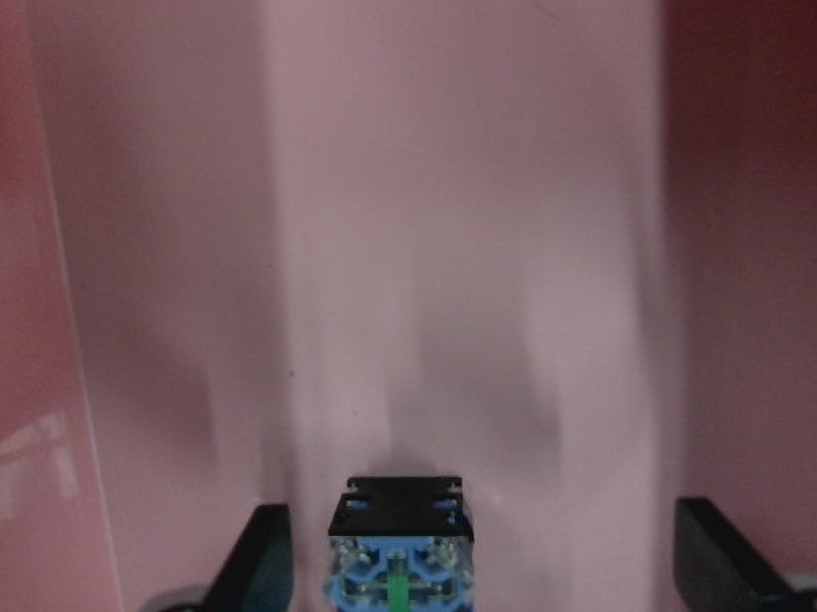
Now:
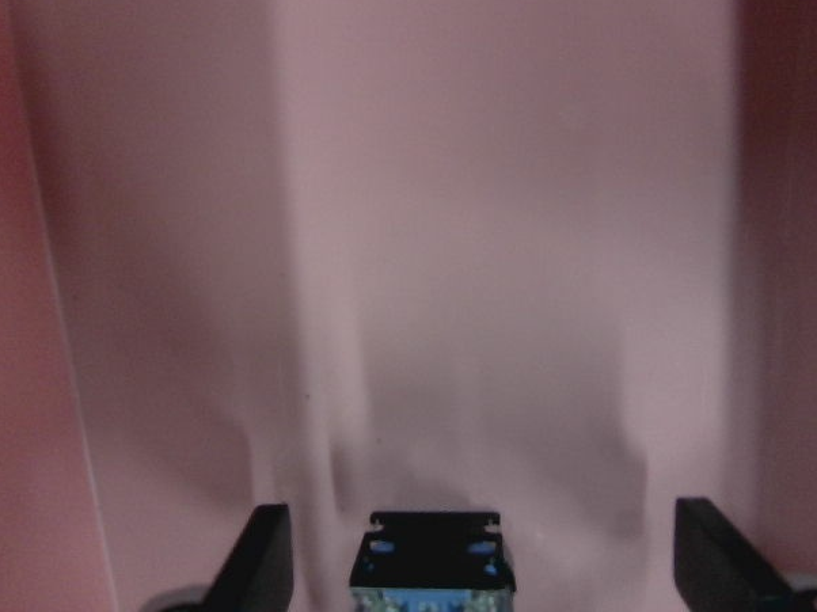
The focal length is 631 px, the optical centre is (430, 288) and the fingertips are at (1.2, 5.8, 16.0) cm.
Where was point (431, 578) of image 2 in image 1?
[400, 528]
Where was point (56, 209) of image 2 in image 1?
[67, 206]
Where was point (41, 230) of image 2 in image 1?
[53, 224]
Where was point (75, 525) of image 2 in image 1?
[79, 492]
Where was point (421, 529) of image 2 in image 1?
[392, 490]
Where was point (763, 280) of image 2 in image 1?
[687, 276]
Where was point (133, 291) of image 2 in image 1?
[135, 279]
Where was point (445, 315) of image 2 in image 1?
[412, 302]
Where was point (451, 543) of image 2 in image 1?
[418, 501]
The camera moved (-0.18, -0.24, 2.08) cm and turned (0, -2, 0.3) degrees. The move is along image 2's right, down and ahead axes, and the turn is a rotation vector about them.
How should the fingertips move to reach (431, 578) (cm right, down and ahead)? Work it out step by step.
Match in image 1: (400, 528)
Lens distortion: small
Corrected for the turn = (400, 528) rotated by (0, 2, -0.3) degrees = (423, 528)
Shift in y = 528 - 578 = -50 px
Pixels from centre = 528 - 288 = 240 px
Depth = (focal length * move down - pixels from centre * move ahead) / shift = (631 * (-0.24) - 240 * 2.08) / (-50) = (-151.44 - 499.2) / (-50) = -650.64 / (-50) = 13.0 cm
Right of the camera = (x - centre x) * depth / focal length = (431 - 430) * 13.0 / 631 = 0.0 cm
Down from the camera = (y - centre y) * depth / focal length = (578 - 288) * 13.0 / 631 = 6.0 cm
From the fingertips = (right, down, depth) - fingertips = (0.0, 6.0, 13.0) - (1.2, 5.8, 16.0) = (-1.2, 0.2, -3.0) cm
Would the fingertips close on that exact spot? maybe
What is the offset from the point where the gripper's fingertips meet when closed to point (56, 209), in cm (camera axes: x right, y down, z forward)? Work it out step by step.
Match in image 1: (67, 206)
Lens distortion: small
Corrected for the turn = (67, 206) rotated by (0, 2, -0.3) degrees = (95, 209)
Shift in x = 95 - 56 = 39 px
Pixels from centre = 95 - 430 = -335 px
Depth = (focal length * move right - pixels from centre * move ahead) / shift = (631 * (-0.18) - (-335) * 2.08) / 39 = (-113.58 - (-696.8)) / 39 = 583.22 / 39 = 15.0 cm
Right of the camera = (x - centre x) * depth / focal length = (56 - 430) * 15.0 / 631 = -8.9 cm
Down from the camera = (y - centre y) * depth / focal length = (209 - 288) * 15.0 / 631 = -1.9 cm
From the fingertips = (right, down, depth) - fingertips = (-8.9, -1.9, 15.0) - (1.2, 5.8, 16.0) = (-10.1, -7.7, -1.0) cm
Would the fingertips close on that exact spot? no
